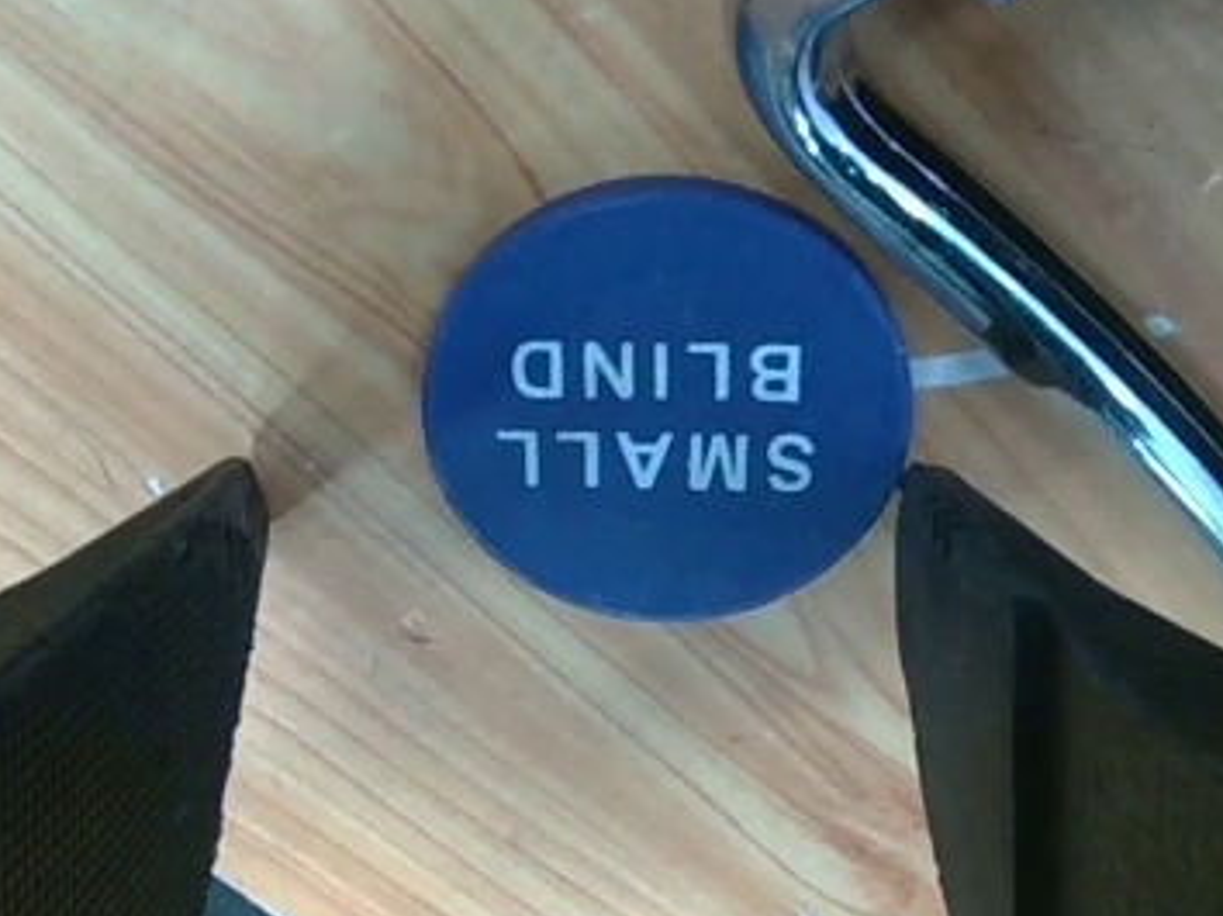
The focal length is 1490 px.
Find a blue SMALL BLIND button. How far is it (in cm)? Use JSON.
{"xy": [671, 361], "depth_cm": 13.7}
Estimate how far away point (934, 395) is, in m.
0.146
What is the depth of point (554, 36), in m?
0.132
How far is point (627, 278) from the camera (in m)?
0.135
